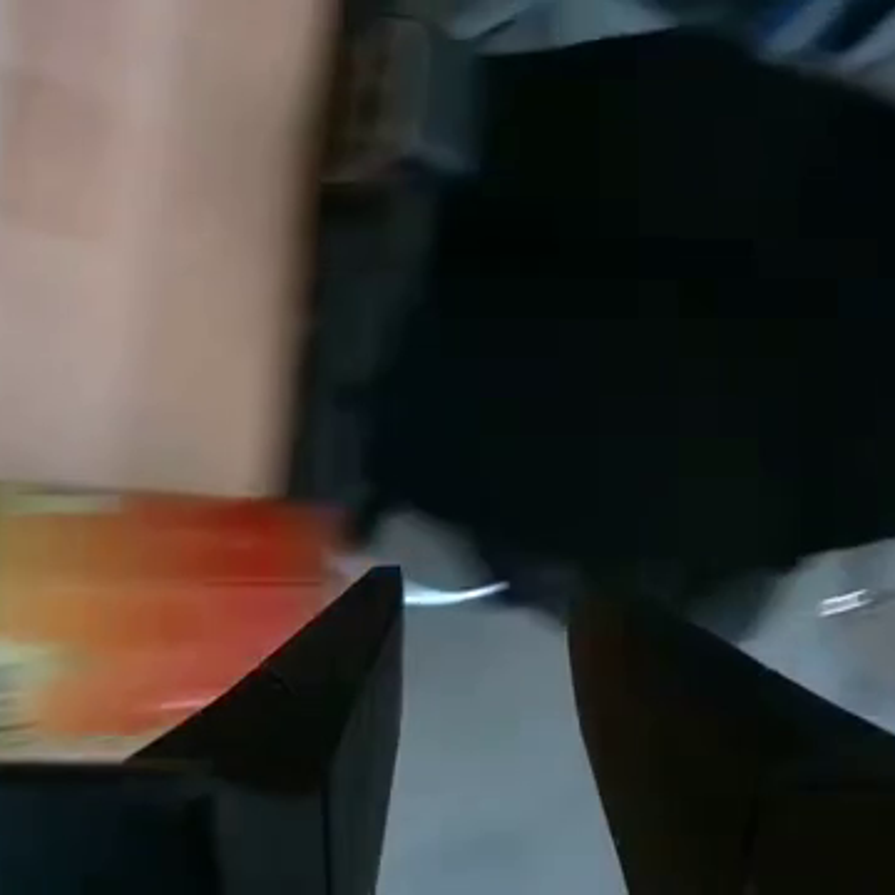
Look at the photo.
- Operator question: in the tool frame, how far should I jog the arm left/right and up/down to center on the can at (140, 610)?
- left: 7.2 cm, down: 4.1 cm
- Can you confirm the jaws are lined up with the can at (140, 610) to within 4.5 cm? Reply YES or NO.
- NO
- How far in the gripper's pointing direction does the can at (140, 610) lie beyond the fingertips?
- 6.5 cm
